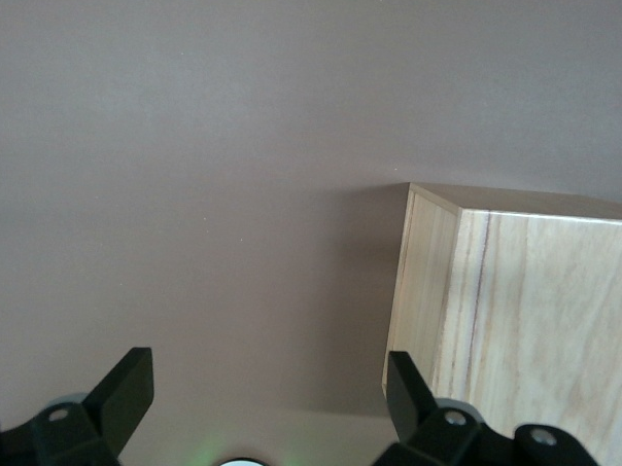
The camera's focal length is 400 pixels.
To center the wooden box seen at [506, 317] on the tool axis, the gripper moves 23 centimeters to the right and 6 centimeters down.
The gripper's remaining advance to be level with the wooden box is 25 centimeters.
